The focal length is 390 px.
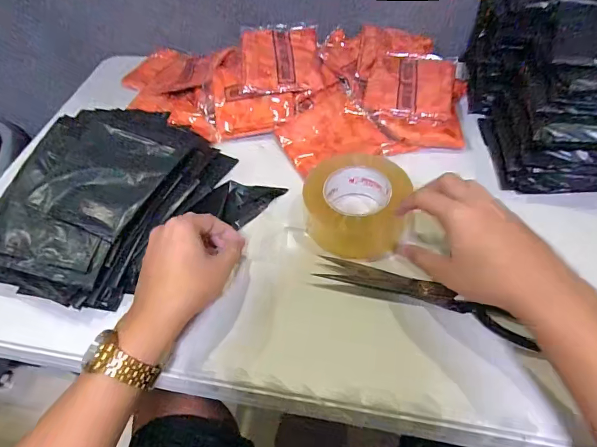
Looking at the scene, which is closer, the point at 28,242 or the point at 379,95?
the point at 28,242

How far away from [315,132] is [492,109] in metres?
0.255

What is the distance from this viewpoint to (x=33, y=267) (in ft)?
1.346

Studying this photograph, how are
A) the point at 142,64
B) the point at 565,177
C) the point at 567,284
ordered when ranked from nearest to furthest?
the point at 567,284, the point at 565,177, the point at 142,64

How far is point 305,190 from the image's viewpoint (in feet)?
1.550

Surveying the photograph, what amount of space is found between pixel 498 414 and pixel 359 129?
1.236 feet

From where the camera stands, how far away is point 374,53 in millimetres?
635

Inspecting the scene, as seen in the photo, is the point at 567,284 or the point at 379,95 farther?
the point at 379,95

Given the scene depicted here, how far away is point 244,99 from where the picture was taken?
59.9cm

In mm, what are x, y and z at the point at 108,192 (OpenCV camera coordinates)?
(-217, -36, 441)

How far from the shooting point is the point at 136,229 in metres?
0.433

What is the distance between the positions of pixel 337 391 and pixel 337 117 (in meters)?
0.379

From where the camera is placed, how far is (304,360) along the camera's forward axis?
39.2 centimetres

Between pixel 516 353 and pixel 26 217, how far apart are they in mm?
526

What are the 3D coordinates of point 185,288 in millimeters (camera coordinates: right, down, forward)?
(-105, 61, 363)

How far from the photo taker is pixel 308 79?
0.605 metres

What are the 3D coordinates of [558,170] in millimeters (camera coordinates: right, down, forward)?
(308, -63, 482)

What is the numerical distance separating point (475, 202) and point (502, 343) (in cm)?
14.1

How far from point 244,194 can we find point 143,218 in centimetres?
14.0

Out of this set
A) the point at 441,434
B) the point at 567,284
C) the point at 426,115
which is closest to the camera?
the point at 567,284

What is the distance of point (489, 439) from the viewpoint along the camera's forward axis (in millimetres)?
357

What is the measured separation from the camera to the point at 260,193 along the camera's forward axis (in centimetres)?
53.1

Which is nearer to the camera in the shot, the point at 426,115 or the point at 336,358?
the point at 336,358
